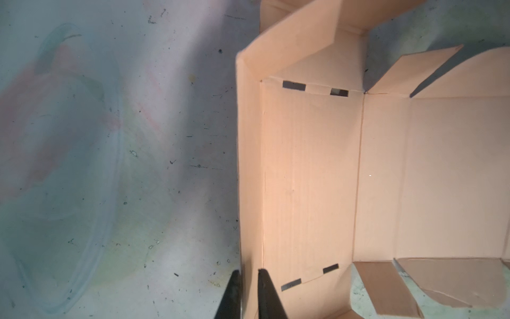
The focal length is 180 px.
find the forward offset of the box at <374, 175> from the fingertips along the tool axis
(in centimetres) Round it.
9 centimetres
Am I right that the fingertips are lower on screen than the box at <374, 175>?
yes
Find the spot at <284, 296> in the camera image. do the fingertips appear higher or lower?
higher
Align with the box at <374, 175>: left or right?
right
